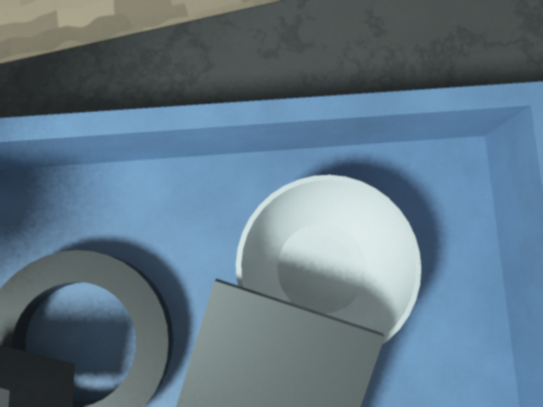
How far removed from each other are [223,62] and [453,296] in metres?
0.23

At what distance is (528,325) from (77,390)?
28.8 centimetres

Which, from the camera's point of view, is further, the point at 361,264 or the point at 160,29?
the point at 160,29

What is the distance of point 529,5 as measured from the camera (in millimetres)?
444

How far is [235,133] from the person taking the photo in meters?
0.37

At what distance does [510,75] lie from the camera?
437mm

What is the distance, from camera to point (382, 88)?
0.43 metres

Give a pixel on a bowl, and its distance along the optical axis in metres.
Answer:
(333,252), 0.409 metres

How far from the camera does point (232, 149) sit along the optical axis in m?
0.41

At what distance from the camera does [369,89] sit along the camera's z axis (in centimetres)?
43.3

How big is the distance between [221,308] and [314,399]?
76mm

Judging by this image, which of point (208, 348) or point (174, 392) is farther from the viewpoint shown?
point (174, 392)

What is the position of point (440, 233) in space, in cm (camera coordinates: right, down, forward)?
(11.5, 2.0, 41.7)

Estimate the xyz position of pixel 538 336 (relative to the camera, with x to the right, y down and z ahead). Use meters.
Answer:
(0.159, 0.079, 0.368)

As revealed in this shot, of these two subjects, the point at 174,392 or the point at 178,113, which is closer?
the point at 178,113

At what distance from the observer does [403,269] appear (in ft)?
1.26

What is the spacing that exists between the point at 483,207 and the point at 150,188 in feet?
0.74

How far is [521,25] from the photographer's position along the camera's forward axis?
0.44 metres
